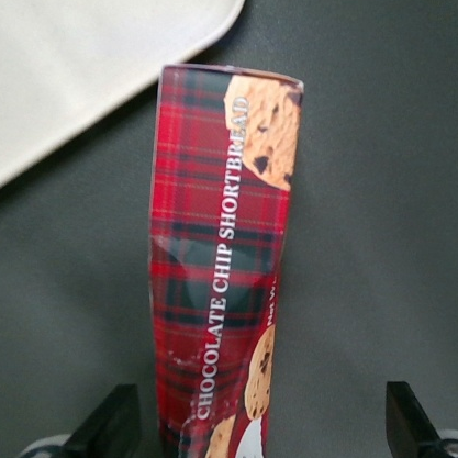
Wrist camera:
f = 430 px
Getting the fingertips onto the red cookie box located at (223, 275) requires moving 0.7 centimetres left, 5.1 centimetres up and 3.5 centimetres back.
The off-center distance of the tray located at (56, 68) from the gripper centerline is 8.8 centimetres left.
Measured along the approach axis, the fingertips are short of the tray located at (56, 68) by 3.9 centimetres.
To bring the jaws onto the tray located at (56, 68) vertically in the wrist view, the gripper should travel 12.5 centimetres up.
